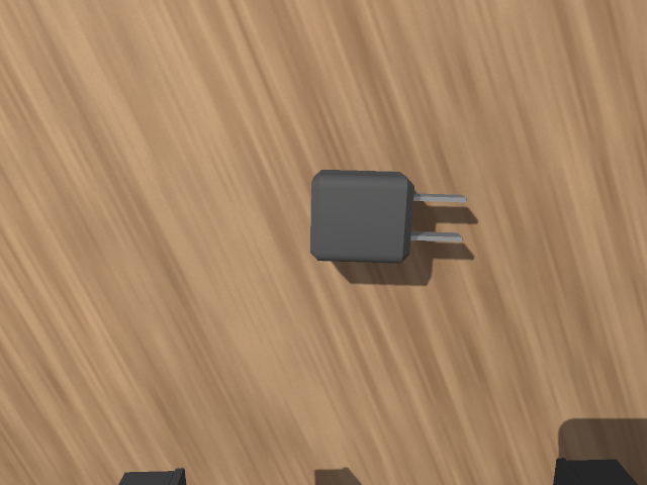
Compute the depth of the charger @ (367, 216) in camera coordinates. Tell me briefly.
Looking through the camera, the charger @ (367, 216) is about 14.3 centimetres away.
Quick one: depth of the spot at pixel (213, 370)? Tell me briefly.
The spot at pixel (213, 370) sits 18.1 centimetres from the camera.
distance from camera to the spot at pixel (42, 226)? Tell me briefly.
The z-distance from the camera to the spot at pixel (42, 226) is 16.8 centimetres.
